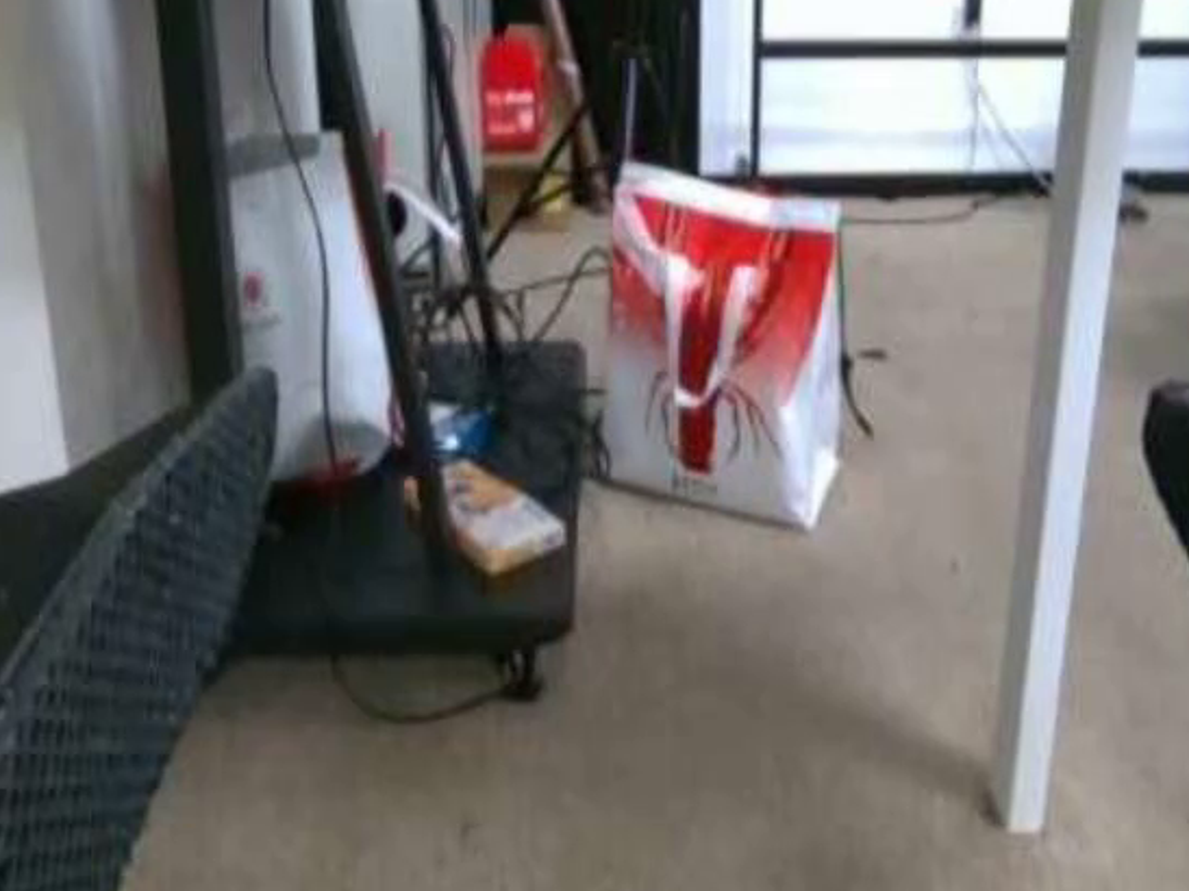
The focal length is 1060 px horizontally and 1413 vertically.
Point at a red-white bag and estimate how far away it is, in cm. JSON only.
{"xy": [722, 344], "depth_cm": 132.1}
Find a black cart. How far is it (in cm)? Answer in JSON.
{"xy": [407, 550], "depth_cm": 112.7}
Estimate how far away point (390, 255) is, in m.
1.016
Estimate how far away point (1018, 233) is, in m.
2.683
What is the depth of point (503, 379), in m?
1.513
